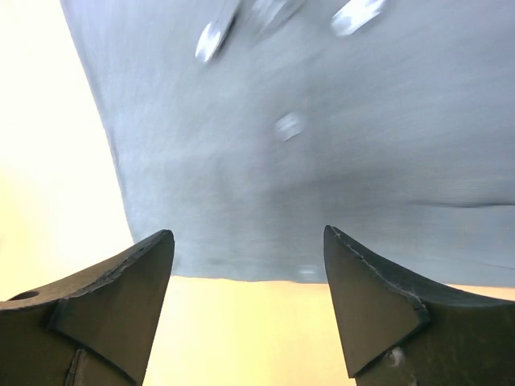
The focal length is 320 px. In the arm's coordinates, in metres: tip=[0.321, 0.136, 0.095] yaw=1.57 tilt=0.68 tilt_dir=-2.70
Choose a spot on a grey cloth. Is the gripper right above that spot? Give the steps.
Grey cloth: at (401, 157)
Spot straight below the gripper: (286, 196)
Gap right in the image ≈ 0.068 m
Gap up in the image ≈ 0.030 m
Image right, in the arm's axes = (cos(yaw), sin(yaw)) = (cos(1.57), sin(1.57)) = (0.001, 1.000)
Image up, in the arm's axes = (-sin(yaw), cos(yaw)) = (-1.000, 0.001)
Move = gap right · image right + gap up · image up = 0.068 · (0.001, 1.000) + 0.030 · (-1.000, 0.001) = (-0.030, 0.068) m
New position = tip + move = (0.321, 0.136) + (-0.030, 0.068) = (0.291, 0.204) m
Length of the move = √((-0.030)² + 0.068²) = 0.074 m
Lined up (within 0.02 m)? 0.074 ≥ 0.02, so no
